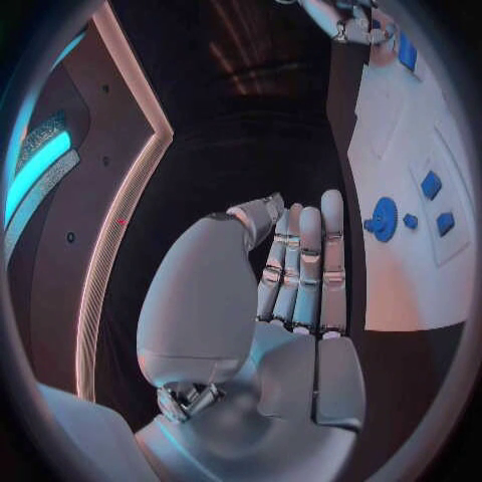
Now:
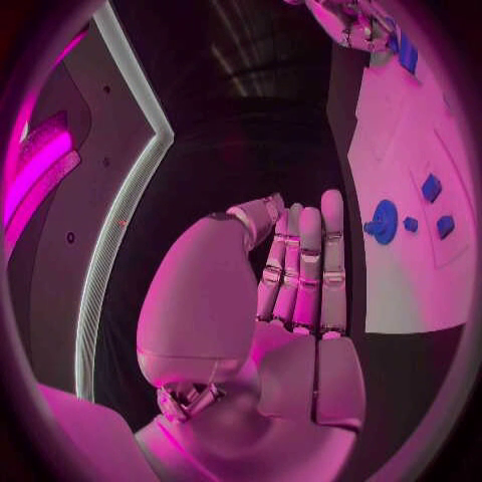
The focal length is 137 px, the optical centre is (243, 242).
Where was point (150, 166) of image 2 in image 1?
[149, 165]
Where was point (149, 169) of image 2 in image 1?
[148, 168]
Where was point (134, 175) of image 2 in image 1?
[133, 174]
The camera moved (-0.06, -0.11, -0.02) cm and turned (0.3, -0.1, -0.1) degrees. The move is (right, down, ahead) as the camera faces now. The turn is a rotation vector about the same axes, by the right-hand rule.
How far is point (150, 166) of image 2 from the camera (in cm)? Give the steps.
Same point in image 1: (149, 165)
Lens distortion: too large to triangulate
Depth: about 166.4 cm
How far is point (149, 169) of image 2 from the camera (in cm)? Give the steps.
Same point in image 1: (148, 168)
Lens distortion: too large to triangulate
Depth: about 165.4 cm
